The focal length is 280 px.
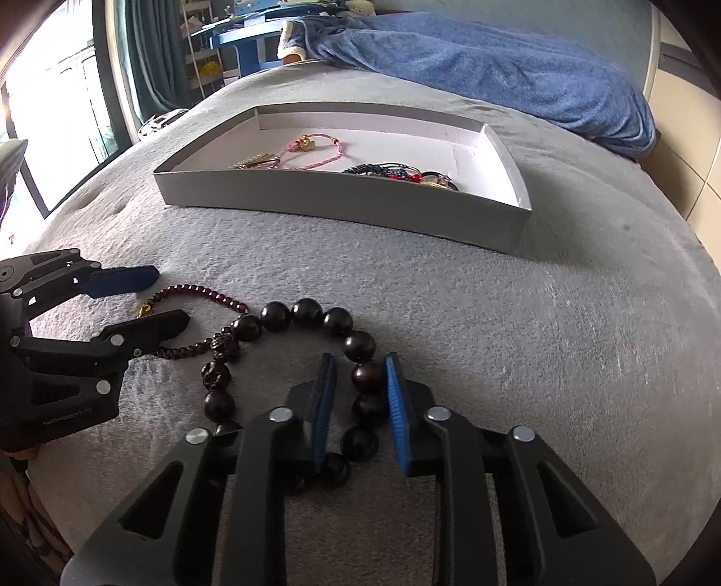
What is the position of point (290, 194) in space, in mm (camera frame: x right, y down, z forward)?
(-43, -66, 168)

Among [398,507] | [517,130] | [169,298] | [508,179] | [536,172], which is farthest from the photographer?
[517,130]

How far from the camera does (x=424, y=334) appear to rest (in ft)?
0.421

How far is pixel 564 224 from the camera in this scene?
195mm

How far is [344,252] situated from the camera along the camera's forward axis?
0.527 feet

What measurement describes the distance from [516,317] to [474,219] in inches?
2.45

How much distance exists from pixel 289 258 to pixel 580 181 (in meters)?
0.403

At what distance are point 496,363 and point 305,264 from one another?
11.4 cm

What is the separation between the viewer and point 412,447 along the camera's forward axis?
6.4cm

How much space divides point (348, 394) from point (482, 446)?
6.1 centimetres

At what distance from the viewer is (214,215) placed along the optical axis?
0.187 meters

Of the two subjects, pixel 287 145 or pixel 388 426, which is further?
pixel 287 145

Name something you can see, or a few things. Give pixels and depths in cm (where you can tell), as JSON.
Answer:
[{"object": "large dark bead bracelet", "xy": [306, 311]}, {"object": "blue blanket", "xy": [495, 59]}, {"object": "shallow grey box", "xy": [338, 199], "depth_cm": 16.4}]

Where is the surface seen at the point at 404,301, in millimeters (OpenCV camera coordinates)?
(24, 3, 140)

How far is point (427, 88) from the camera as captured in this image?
1.813 feet

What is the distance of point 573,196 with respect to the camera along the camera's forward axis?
0.776 feet

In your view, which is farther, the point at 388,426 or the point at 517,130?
the point at 517,130

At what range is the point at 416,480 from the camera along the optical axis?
86mm
